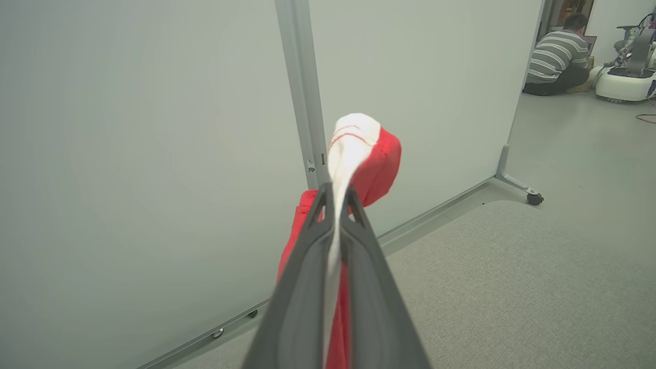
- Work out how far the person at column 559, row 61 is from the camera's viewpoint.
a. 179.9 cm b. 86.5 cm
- a
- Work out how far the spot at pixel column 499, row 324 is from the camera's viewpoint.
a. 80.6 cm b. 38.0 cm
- b
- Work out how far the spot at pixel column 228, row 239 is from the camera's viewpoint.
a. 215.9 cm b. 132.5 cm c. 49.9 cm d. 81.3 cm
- c
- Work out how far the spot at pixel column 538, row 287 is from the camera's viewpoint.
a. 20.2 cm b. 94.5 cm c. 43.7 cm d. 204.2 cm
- c
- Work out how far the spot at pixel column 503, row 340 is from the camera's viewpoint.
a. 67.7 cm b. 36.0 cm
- b
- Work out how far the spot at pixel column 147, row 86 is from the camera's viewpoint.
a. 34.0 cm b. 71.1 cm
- a
